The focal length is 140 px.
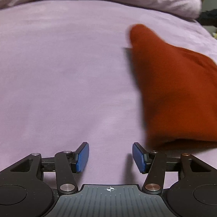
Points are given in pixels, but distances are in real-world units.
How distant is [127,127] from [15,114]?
162mm

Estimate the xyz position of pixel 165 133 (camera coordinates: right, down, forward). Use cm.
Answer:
(6.6, 2.9, 15.6)

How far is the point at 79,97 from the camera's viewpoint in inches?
8.28

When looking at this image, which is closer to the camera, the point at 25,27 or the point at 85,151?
the point at 85,151

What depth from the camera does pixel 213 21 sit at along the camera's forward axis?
145.5cm

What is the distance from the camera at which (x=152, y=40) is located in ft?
0.796

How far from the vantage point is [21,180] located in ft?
0.190

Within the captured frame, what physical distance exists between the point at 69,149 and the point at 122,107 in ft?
0.313

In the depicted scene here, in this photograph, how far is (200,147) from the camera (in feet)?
0.611

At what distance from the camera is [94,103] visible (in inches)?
8.12

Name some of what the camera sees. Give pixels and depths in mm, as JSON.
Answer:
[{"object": "dark red knitted garment", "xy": [183, 90], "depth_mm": 180}]

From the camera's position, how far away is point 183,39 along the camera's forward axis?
1.358 ft

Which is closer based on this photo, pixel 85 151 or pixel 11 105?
pixel 85 151

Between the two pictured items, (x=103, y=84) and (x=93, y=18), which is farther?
(x=93, y=18)

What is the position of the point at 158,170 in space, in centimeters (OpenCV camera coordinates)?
(2.9, 3.6, 7.5)

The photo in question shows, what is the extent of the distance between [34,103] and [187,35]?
551 millimetres

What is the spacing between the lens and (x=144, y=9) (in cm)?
55.7

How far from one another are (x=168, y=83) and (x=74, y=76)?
14.9cm
